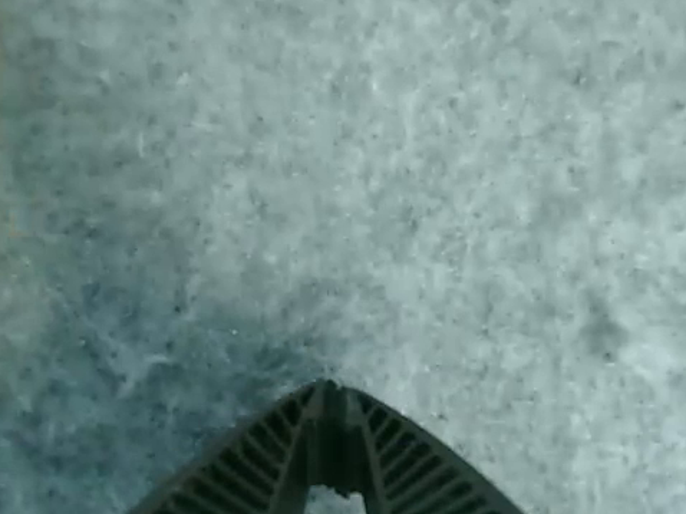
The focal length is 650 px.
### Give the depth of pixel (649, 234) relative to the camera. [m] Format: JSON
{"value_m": 0.133}

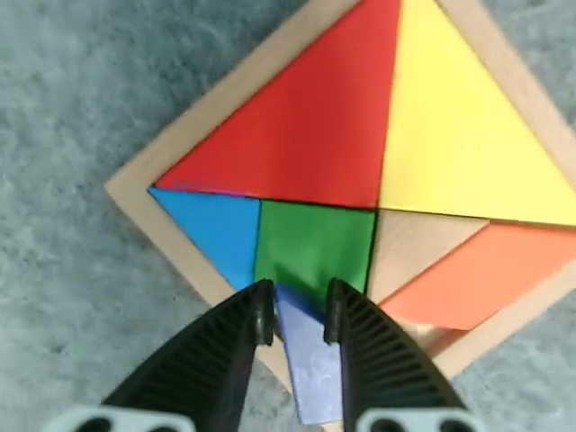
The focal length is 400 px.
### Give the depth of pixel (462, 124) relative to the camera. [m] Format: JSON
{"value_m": 0.123}

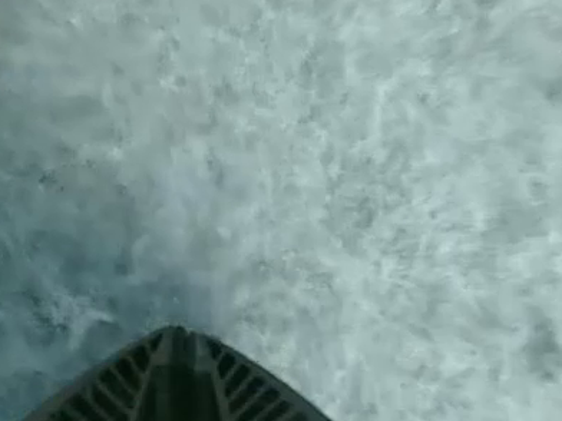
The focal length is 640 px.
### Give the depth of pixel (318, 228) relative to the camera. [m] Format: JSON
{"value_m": 0.140}

